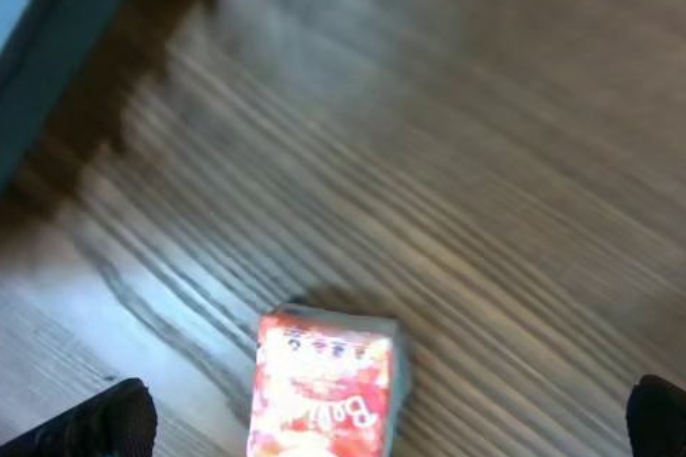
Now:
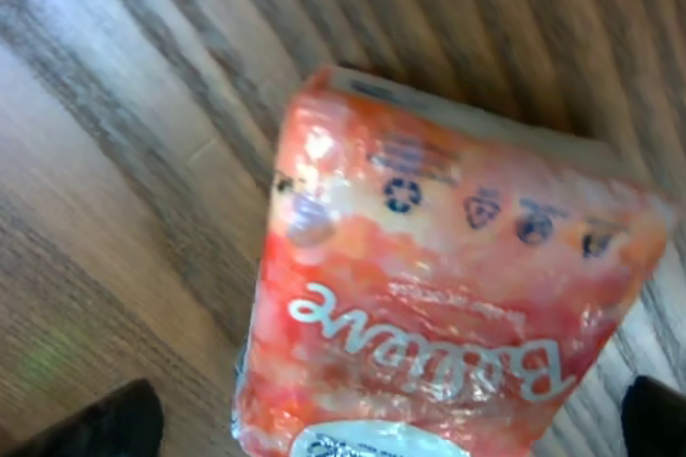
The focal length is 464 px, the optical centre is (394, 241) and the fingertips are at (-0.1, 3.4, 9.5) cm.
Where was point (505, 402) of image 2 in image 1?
[349, 428]
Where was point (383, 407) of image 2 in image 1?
[303, 439]
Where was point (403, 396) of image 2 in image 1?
[310, 431]
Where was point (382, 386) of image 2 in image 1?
[301, 427]
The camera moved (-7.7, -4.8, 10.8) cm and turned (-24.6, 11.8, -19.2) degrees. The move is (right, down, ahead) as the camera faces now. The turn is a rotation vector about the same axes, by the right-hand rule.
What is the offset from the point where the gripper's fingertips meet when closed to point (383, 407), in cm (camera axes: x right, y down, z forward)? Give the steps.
Same point in image 1: (303, 439)
Lens distortion: small
Without the rotation = (303, 439) rotated by (24.6, -11.8, 19.2) degrees = (180, 182)
Disparity in y = 182 - 407 = -225 px
Pixels from centre = 182 - 241 = -59 px
Depth = (focal length * move down - pixels from centre * move ahead) / disparity = (464 * (-4.8) - (-59) * 10.8) / (-225) = (-2227.2 - (-637.2)) / (-225) = -1590 / (-225) = 7.1 cm
Right of the camera = (x - centre x) * depth / focal length = (383 - 394) * 7.1 / 464 = -0.2 cm
Down from the camera = (y - centre y) * depth / focal length = (407 - 241) * 7.1 / 464 = 2.5 cm
Offset = (right, down, depth) - fingertips = (-0.2, 2.5, 7.1) - (-0.1, 3.4, 9.5) = (-0.1, -0.9, -2.4) cm
Between the fingers? no
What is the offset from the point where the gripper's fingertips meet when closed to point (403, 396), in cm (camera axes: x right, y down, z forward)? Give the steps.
Same point in image 1: (310, 431)
Lens distortion: small
Without the rotation = (310, 431) rotated by (24.6, -11.8, 19.2) degrees = (189, 177)
Disparity in y = 177 - 396 = -219 px
Pixels from centre = 177 - 241 = -64 px
Depth = (focal length * move down - pixels from centre * move ahead) / disparity = (464 * (-4.8) - (-64) * 10.8) / (-219) = (-2227.2 - (-691.2)) / (-219) = -1536 / (-219) = 7.0 cm
Right of the camera = (x - centre x) * depth / focal length = (403 - 394) * 7.0 / 464 = 0.1 cm
Down from the camera = (y - centre y) * depth / focal length = (396 - 241) * 7.0 / 464 = 2.3 cm
Offset = (right, down, depth) - fingertips = (0.1, 2.3, 7.0) - (-0.1, 3.4, 9.5) = (0.2, -1.1, -2.5) cm
Between the fingers? no
